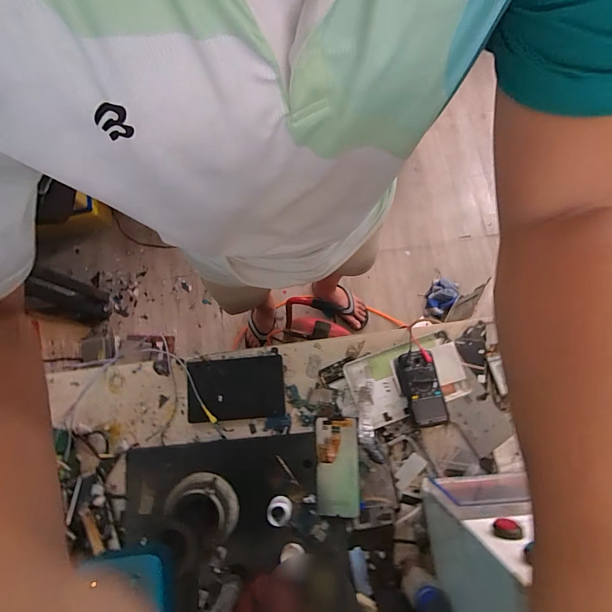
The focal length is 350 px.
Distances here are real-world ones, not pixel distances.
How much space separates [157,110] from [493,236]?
157.3cm

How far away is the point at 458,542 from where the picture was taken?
465mm

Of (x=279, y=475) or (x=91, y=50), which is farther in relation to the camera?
(x=279, y=475)

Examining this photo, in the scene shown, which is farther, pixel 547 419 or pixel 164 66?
pixel 547 419

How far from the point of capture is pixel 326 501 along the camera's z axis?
59.7cm

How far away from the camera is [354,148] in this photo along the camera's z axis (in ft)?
0.945

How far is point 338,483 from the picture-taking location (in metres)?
0.601

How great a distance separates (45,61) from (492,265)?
1.573m

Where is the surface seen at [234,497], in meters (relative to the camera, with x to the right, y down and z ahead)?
(-0.097, 0.259, 0.480)

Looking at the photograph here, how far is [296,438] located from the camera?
0.642 meters

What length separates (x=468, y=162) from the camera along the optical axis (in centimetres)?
150.8

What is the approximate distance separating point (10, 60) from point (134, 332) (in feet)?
4.646

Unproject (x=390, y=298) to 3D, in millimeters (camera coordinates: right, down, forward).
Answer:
(345, -29, 1448)

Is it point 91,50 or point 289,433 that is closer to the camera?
point 91,50

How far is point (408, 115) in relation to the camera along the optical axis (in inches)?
10.34

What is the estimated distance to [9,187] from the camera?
0.718ft

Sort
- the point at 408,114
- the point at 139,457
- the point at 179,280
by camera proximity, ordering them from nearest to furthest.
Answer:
the point at 408,114, the point at 139,457, the point at 179,280

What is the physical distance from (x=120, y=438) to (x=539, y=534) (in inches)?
26.07

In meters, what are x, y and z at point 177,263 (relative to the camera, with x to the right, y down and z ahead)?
(-0.538, -0.179, 1.487)

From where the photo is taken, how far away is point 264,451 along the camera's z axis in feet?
2.094

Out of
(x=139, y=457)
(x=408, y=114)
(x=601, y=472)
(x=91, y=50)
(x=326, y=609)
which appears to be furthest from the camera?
(x=139, y=457)

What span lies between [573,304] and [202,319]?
1361mm

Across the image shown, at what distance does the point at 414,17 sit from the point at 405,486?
64.6 centimetres
